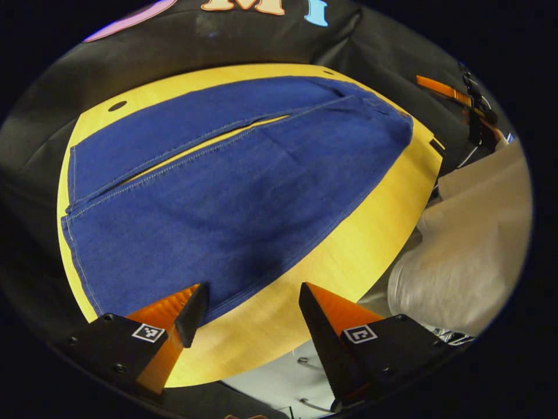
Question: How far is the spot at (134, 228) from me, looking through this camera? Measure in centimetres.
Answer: 13.0 cm

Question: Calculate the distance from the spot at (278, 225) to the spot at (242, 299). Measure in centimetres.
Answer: 8.1 cm

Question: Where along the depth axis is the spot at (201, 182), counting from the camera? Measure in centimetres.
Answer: 16.9 cm

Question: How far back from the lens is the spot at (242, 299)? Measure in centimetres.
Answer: 13.2 cm

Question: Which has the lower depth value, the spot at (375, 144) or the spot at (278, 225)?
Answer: The spot at (278, 225)

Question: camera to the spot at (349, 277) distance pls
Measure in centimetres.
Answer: 16.6 cm

